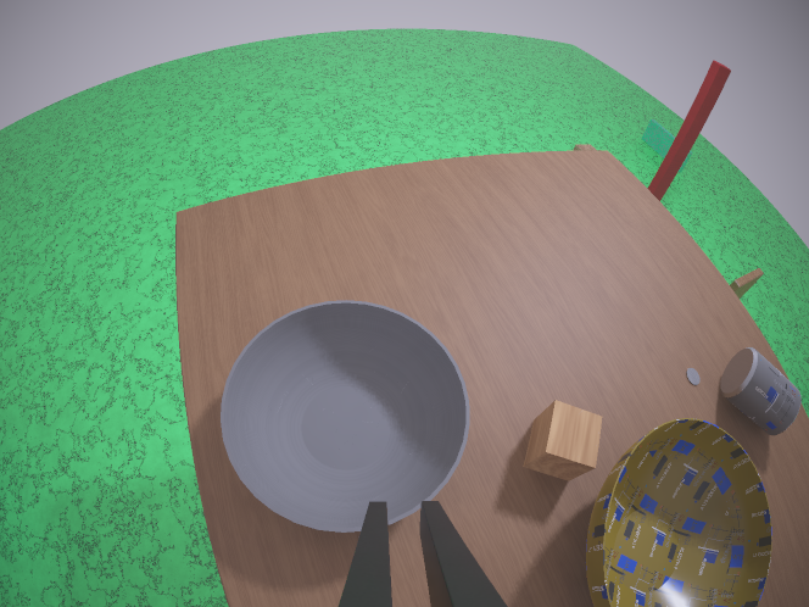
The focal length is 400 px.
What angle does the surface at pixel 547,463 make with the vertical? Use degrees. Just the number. 0
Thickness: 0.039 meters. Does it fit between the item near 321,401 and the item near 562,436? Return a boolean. True
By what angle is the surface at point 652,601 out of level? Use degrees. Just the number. 27
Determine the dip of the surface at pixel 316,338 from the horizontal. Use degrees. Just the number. 53
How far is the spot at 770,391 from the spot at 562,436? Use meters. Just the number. 0.319
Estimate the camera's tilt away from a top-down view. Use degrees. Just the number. 37
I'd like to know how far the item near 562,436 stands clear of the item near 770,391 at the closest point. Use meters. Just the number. 0.233
